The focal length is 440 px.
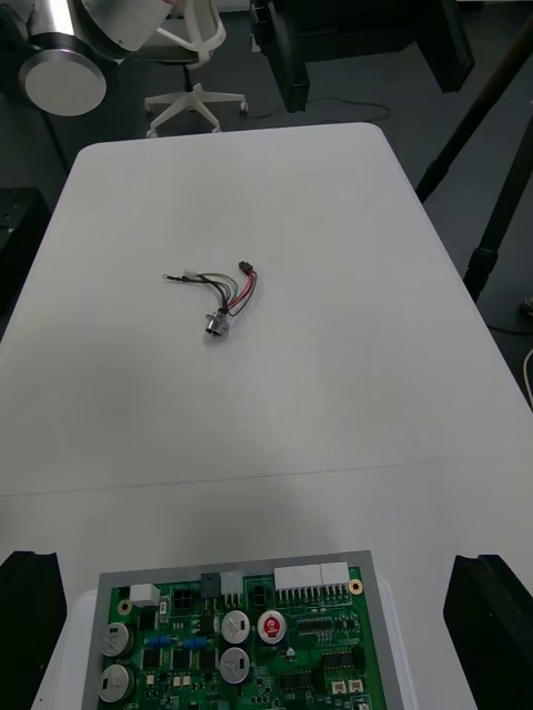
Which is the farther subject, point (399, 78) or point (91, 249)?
point (399, 78)

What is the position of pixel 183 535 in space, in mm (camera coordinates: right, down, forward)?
(-82, 191, 464)

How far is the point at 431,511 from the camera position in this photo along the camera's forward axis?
1.530 feet

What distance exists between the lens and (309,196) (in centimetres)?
86.0

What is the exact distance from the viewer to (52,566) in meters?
0.094

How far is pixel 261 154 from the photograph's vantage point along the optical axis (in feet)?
3.202

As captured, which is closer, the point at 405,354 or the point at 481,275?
the point at 405,354

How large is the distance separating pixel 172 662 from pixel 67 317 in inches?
21.35

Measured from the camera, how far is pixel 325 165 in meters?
0.930

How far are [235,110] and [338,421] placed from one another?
2874 millimetres

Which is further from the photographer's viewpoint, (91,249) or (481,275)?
(481,275)

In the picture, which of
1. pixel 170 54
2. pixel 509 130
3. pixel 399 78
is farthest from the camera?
pixel 399 78

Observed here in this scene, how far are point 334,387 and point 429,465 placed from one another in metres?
0.148

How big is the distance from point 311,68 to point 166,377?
352.6 cm

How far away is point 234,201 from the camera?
0.861m

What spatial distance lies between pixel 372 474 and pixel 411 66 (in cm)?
372.4

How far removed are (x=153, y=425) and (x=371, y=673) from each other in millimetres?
370

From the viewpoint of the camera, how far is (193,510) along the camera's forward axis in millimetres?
480

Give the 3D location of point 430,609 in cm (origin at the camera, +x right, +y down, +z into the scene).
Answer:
(16.0, 23.9, 40.7)

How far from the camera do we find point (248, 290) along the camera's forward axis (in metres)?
0.692

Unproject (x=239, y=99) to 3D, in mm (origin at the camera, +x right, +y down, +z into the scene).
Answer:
(-132, -1618, 2723)

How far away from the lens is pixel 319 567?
0.291 meters

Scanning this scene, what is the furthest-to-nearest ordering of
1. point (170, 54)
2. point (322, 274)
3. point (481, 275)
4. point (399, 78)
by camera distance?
point (399, 78), point (170, 54), point (481, 275), point (322, 274)
